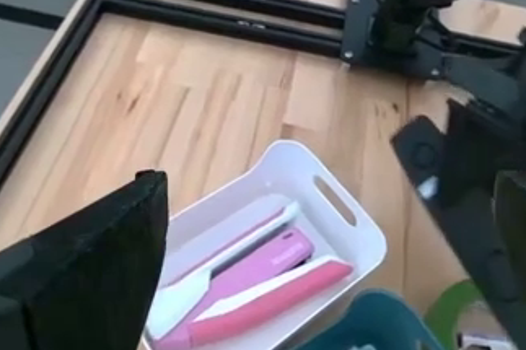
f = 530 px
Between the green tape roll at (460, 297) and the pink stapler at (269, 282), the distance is 0.17 metres.
